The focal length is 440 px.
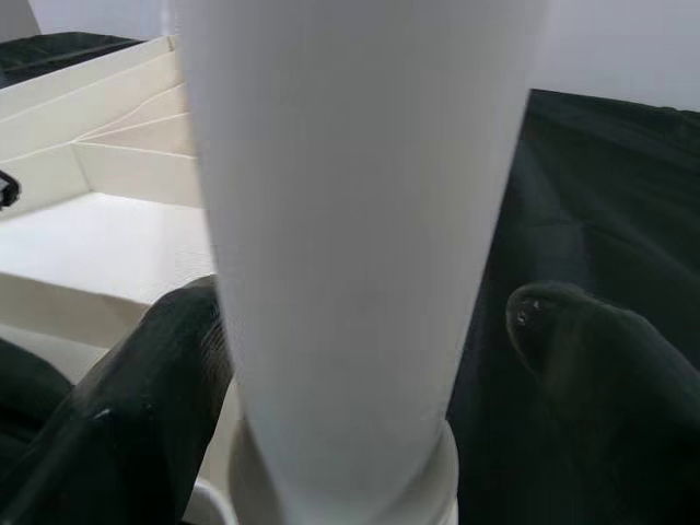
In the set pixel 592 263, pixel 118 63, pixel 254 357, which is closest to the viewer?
pixel 254 357

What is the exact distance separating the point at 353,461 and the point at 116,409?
3.5 centimetres

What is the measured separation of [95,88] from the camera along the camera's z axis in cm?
37.8

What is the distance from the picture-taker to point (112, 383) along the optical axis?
5.9 cm

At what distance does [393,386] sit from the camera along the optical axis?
0.062 m

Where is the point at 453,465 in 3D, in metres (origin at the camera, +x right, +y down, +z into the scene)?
(0.020, 0.040, 0.085)

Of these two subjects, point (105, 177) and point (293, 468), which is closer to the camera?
point (293, 468)

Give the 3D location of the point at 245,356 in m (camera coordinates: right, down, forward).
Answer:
(-0.015, 0.014, 0.064)

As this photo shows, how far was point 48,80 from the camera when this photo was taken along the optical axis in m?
0.347

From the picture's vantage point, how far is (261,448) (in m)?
0.073

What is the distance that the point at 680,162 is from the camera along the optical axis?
0.395m

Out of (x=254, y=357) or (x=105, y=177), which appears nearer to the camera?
(x=254, y=357)

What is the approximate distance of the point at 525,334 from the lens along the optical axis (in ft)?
0.298

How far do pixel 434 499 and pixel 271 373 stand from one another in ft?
0.129

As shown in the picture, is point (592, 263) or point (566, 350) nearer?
point (566, 350)

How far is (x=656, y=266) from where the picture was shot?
266mm

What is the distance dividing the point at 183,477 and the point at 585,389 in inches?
2.58

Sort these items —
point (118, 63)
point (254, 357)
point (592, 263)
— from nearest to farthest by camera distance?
point (254, 357) < point (592, 263) < point (118, 63)

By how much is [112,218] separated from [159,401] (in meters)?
0.255

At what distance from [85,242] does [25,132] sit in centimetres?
13.8

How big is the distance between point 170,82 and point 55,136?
150mm

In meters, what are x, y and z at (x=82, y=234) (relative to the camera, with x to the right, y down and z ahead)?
(-0.159, -0.014, 0.262)

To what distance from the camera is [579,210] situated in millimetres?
317
